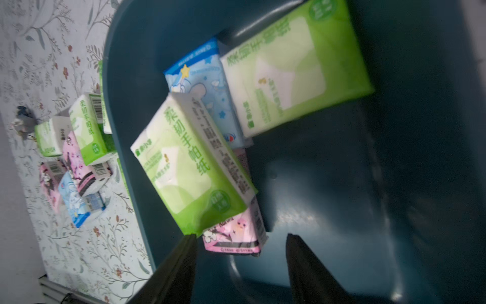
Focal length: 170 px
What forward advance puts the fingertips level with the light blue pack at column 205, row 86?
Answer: approximately 2.4 inches
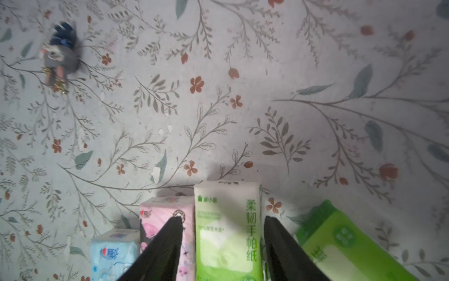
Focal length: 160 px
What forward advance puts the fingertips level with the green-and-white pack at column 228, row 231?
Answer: approximately 0.5 inches
